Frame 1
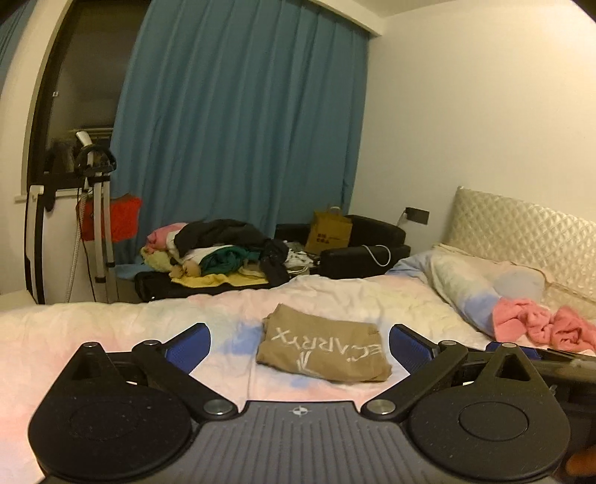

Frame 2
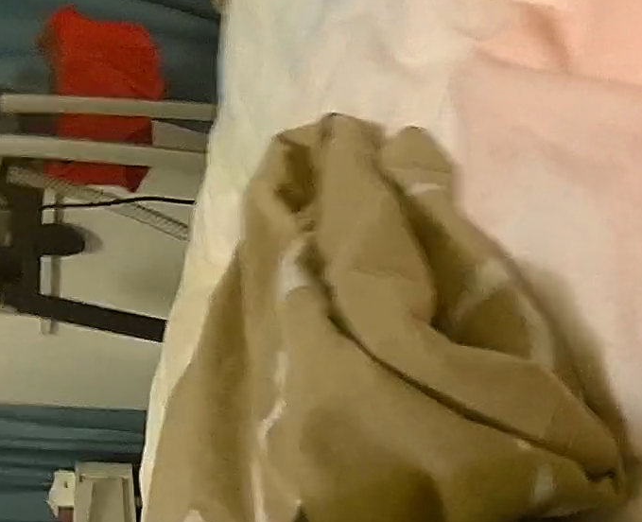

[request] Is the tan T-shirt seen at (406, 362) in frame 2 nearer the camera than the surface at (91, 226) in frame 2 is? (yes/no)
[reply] yes
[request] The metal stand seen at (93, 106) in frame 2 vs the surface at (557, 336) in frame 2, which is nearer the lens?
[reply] the surface at (557, 336) in frame 2
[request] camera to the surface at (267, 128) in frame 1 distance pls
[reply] around 1682 mm
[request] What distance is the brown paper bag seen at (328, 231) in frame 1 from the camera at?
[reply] around 1821 mm
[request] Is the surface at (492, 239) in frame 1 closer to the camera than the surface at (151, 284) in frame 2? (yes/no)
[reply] yes
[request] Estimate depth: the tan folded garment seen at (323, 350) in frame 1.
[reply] around 510 mm
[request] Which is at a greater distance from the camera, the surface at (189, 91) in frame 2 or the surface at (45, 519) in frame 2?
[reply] the surface at (45, 519) in frame 2
